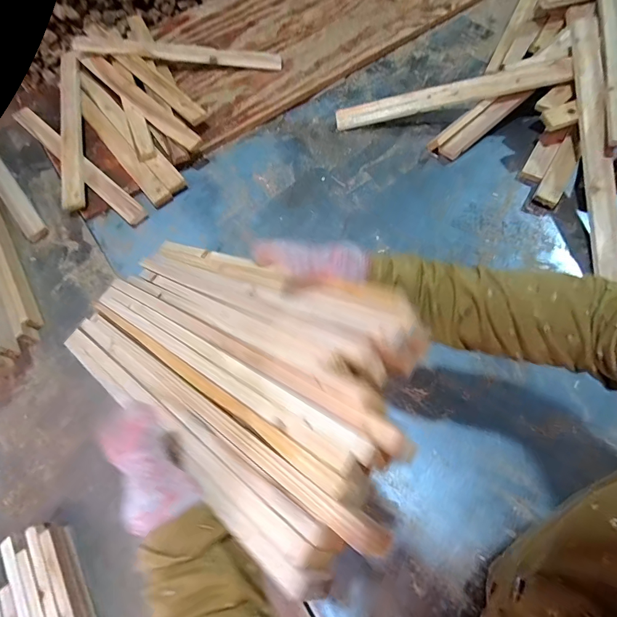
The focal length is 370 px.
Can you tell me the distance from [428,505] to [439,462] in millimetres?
58

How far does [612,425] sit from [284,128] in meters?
0.80

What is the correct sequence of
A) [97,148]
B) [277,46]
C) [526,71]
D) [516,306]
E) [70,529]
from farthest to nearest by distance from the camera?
[277,46] > [97,148] > [526,71] > [70,529] > [516,306]

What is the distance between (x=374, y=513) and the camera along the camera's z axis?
49.8 cm

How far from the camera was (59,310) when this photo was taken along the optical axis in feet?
2.20

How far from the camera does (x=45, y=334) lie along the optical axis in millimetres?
651

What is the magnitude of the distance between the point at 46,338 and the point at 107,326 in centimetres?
23.5

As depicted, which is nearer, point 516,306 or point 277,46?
point 516,306

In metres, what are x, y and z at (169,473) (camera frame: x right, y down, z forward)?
(-0.102, 0.121, 0.271)

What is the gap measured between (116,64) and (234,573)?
3.450ft

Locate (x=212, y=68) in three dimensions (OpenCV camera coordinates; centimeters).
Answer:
(-23.2, -57.7, 89.4)

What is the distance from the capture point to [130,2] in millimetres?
1591

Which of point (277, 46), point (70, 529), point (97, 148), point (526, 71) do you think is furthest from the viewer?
point (277, 46)

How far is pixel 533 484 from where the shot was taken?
49.9cm

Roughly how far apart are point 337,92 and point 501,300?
747 millimetres

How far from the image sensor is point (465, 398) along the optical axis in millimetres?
556

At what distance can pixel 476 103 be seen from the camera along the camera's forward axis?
0.75m

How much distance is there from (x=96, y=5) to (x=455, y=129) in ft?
5.43

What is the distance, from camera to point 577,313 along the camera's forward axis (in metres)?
0.31

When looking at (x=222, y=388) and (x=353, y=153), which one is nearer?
(x=222, y=388)

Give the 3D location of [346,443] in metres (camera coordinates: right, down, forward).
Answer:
(0.026, 0.093, 0.255)

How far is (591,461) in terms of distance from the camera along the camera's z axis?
0.49 meters

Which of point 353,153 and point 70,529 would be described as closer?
point 70,529
